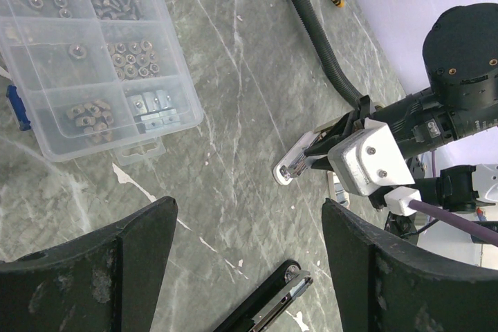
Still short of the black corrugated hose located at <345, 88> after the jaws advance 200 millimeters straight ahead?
yes
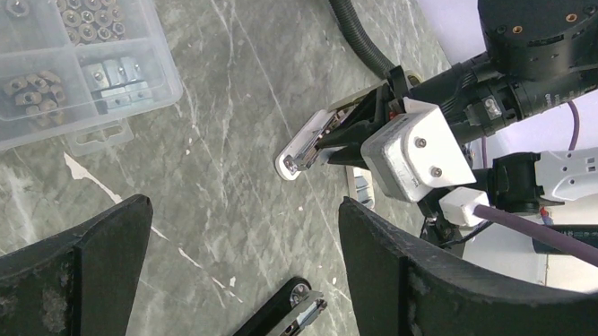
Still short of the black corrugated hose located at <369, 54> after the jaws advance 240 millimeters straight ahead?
yes
